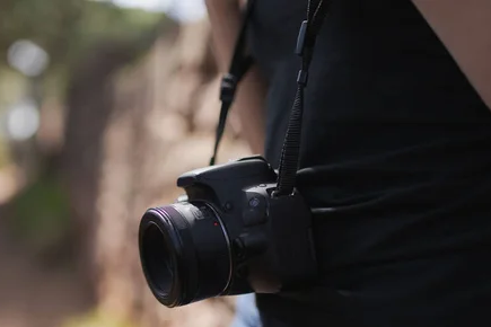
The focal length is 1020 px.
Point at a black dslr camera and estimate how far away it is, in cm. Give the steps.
Location: (227, 236)
Edge pixels: (141, 254), (310, 218)
Span in the image = √((310 − 141)² + (254 − 218)²) = 173 px
Actual span ≈ 12.8 cm
Distance = focal length × actual span / span in the image = 1020 × 12.8 / 173 = 75.5 cm
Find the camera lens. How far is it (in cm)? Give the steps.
Location: (184, 253)
Edge pixels: (173, 204), (195, 300)
Span in the image = √((195 − 173)² + (300 − 204)²) = 98 px
Actual span ≈ 7.3 cm
Distance = focal length × actual span / span in the image = 1020 × 7.3 / 98 = 76.0 cm
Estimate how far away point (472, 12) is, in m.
0.680
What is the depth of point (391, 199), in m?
0.727
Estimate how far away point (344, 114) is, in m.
0.743
